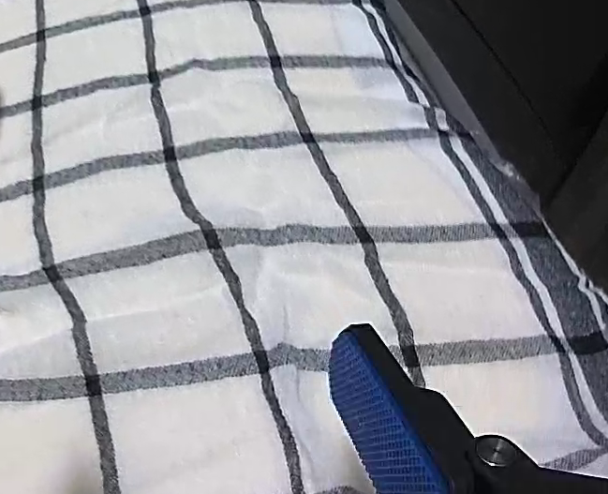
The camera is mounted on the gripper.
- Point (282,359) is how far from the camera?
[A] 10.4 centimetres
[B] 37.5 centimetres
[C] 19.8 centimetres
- [C]
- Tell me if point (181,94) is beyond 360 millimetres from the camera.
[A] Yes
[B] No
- [B]
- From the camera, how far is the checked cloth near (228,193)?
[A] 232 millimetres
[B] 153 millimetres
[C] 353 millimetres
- [A]
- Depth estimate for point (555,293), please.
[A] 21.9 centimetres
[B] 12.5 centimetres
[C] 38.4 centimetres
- [A]
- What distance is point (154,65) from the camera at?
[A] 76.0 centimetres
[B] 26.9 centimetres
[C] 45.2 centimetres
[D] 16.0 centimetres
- [B]
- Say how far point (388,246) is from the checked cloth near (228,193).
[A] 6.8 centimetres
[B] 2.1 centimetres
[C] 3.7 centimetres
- [A]
